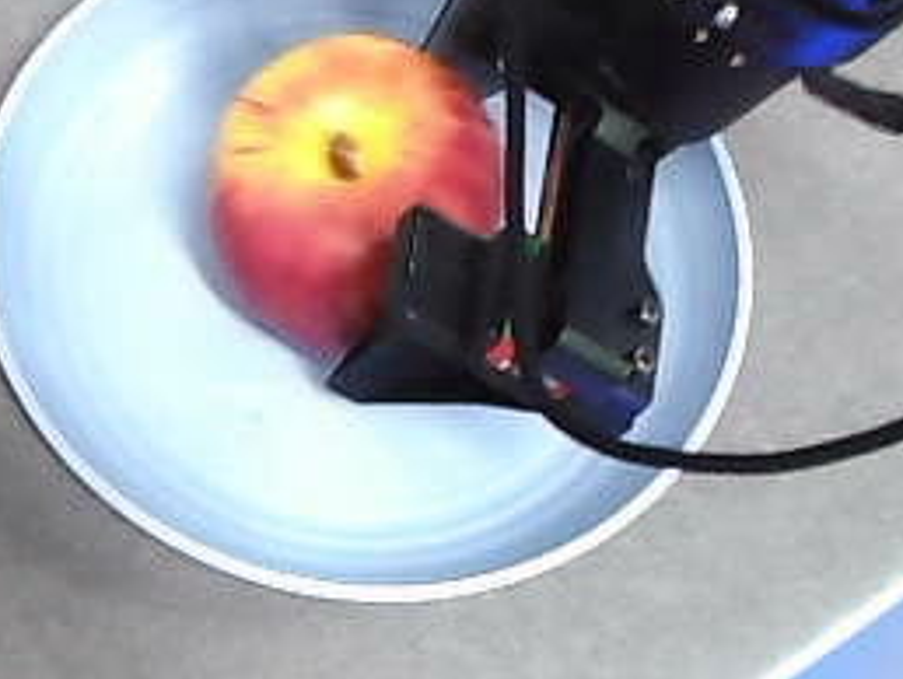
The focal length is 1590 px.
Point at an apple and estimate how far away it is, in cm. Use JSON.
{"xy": [351, 134], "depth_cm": 39.2}
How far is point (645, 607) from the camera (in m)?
0.400
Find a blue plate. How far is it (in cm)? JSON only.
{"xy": [211, 432], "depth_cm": 40.5}
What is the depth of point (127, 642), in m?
0.390
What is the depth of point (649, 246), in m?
0.429
